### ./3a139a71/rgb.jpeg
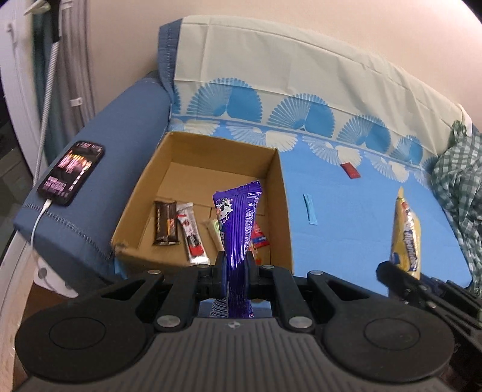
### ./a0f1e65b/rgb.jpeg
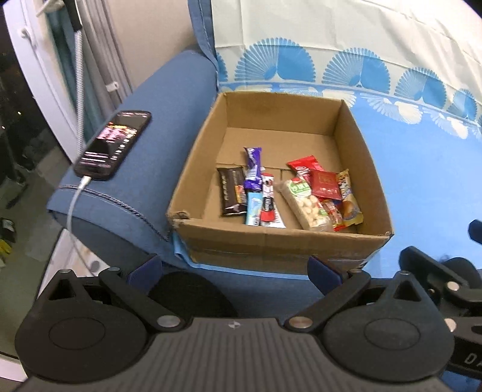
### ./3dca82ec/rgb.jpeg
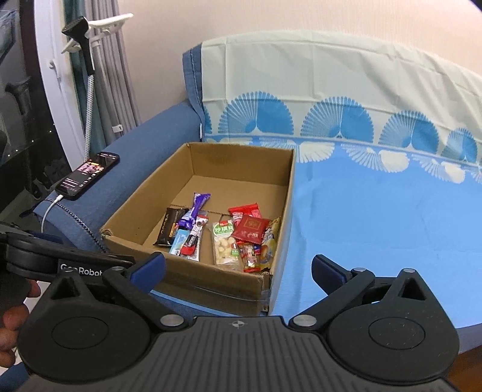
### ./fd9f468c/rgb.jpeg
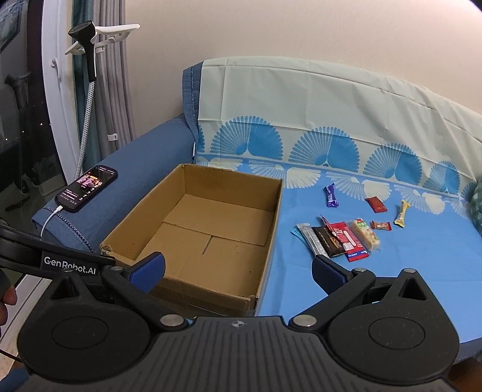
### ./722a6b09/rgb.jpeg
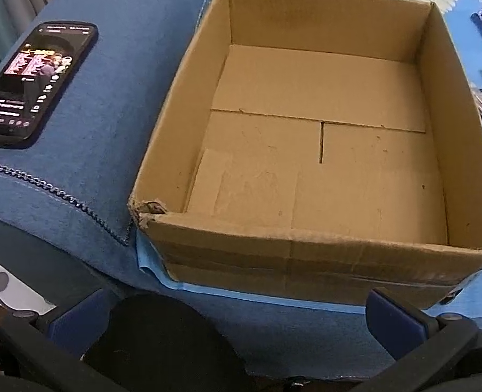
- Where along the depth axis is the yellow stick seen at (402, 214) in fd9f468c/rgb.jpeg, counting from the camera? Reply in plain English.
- The estimated depth of the yellow stick seen at (402, 214) in fd9f468c/rgb.jpeg from the camera is 57.7 cm.
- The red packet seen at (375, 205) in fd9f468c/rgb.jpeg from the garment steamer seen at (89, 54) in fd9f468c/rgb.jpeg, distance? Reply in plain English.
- A straight line from the red packet seen at (375, 205) in fd9f468c/rgb.jpeg to the garment steamer seen at (89, 54) in fd9f468c/rgb.jpeg would be 115.2 cm long.
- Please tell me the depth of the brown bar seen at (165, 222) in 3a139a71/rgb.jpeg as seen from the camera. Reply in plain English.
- Seen from the camera, the brown bar seen at (165, 222) in 3a139a71/rgb.jpeg lies at a depth of 43.0 cm.
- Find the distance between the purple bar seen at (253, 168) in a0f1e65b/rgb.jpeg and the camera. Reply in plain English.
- The estimated depth of the purple bar seen at (253, 168) in a0f1e65b/rgb.jpeg from the camera is 39.1 cm.
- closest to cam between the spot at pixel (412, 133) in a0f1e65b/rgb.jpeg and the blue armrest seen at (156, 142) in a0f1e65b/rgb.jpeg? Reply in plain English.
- Depth-wise, of the spot at pixel (412, 133) in a0f1e65b/rgb.jpeg and the blue armrest seen at (156, 142) in a0f1e65b/rgb.jpeg, the nearer is the blue armrest seen at (156, 142) in a0f1e65b/rgb.jpeg.
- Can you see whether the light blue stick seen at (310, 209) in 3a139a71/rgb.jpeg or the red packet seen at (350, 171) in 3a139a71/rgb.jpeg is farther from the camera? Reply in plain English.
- Of the two, the light blue stick seen at (310, 209) in 3a139a71/rgb.jpeg and the red packet seen at (350, 171) in 3a139a71/rgb.jpeg, the farther is the red packet.
